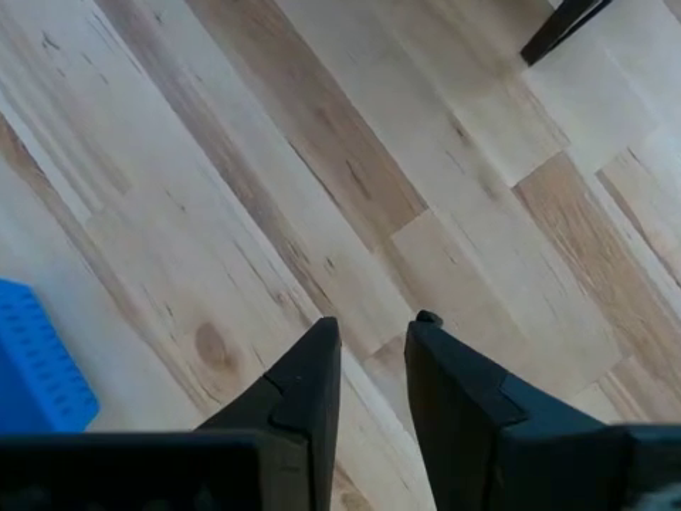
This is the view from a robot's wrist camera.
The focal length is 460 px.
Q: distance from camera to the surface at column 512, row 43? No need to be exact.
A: The camera is 27 cm from the surface at column 512, row 43.
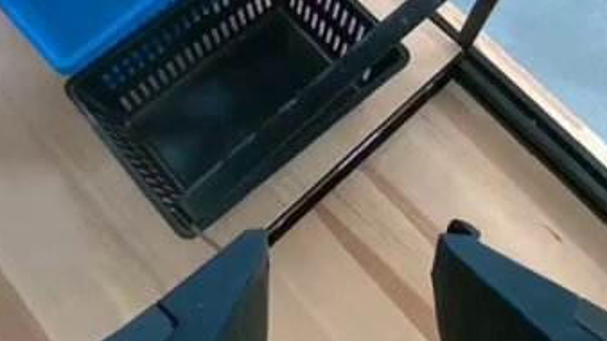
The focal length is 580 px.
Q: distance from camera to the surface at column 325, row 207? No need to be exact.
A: The camera is 39 cm from the surface at column 325, row 207.
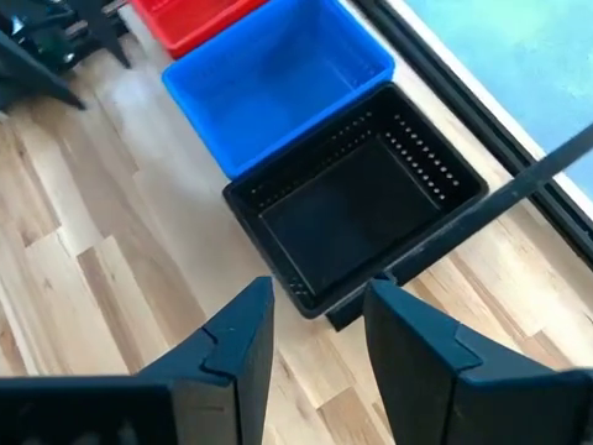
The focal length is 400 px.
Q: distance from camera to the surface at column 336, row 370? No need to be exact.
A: The camera is 36 cm from the surface at column 336, row 370.
